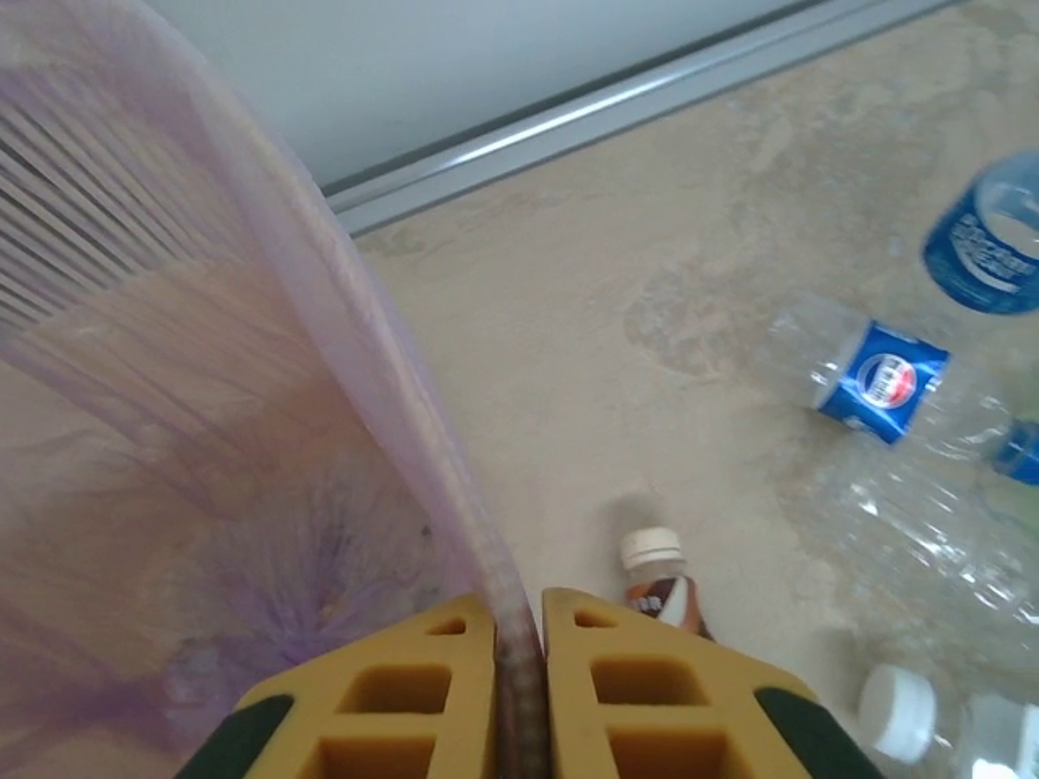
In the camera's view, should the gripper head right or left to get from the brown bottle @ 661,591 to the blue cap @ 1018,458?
right
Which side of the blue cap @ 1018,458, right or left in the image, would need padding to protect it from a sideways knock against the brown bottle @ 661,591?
left
